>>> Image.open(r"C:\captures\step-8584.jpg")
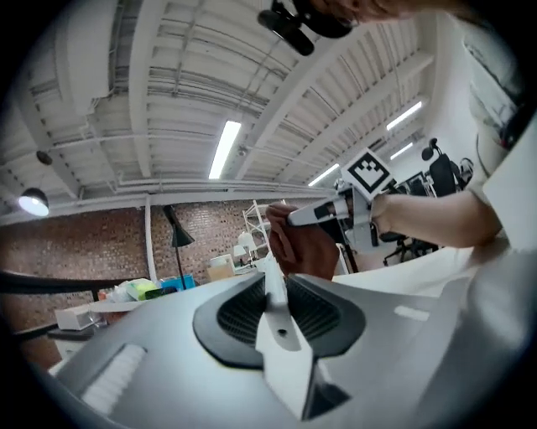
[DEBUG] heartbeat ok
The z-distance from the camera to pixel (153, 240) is 1.85 meters.
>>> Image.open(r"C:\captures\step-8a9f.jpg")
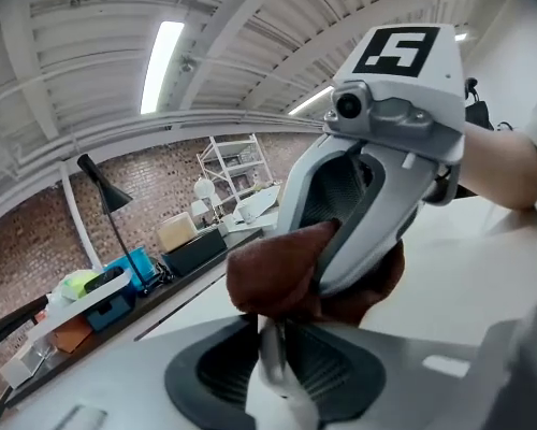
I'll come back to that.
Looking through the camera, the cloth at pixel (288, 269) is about 0.09 meters away.
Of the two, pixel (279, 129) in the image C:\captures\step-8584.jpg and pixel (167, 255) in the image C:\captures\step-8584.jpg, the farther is pixel (279, 129) in the image C:\captures\step-8584.jpg.
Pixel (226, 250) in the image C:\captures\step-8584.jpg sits 2.61 meters from the camera.
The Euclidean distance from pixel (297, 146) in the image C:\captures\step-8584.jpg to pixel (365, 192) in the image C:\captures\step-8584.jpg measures 3.30 meters.
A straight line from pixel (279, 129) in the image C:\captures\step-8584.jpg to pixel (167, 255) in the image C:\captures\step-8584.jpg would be 3.28 meters long.
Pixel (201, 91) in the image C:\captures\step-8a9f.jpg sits 2.41 meters from the camera.
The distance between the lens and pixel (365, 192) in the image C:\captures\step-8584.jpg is 0.16 meters.
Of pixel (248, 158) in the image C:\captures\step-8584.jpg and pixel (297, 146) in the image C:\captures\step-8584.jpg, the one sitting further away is pixel (297, 146) in the image C:\captures\step-8584.jpg.
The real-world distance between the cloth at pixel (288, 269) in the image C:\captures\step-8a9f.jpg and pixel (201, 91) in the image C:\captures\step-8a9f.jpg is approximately 3.41 meters.
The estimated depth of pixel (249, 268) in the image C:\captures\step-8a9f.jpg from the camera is 0.09 meters.
